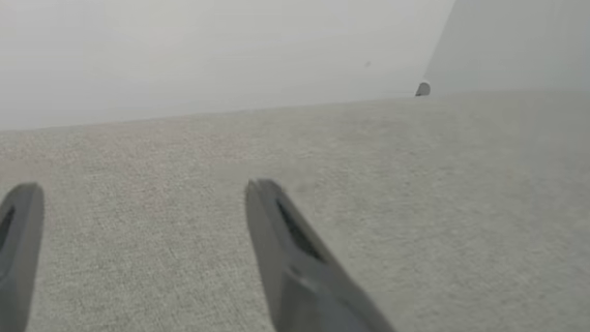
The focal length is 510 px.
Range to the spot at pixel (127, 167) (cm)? 27.7
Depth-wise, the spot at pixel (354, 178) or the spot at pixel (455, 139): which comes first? spot at pixel (354, 178)
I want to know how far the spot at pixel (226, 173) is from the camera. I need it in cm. 28.9
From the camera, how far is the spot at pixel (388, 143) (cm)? 34.8
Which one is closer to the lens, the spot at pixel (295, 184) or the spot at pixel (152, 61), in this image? spot at pixel (295, 184)
